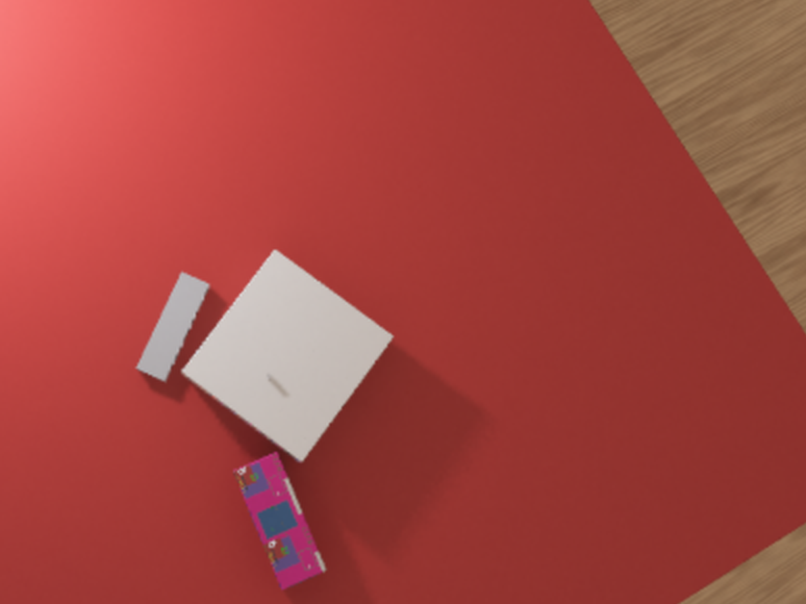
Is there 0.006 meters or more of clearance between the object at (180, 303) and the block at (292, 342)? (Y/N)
Y

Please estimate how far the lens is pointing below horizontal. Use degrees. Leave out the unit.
80

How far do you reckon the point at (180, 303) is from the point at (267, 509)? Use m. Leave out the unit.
0.197

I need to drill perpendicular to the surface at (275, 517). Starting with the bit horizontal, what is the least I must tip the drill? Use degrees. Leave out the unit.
90

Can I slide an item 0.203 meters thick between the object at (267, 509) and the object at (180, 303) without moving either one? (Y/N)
N

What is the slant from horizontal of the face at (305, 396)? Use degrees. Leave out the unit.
0

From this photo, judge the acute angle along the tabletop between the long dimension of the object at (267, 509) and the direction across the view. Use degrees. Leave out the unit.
66

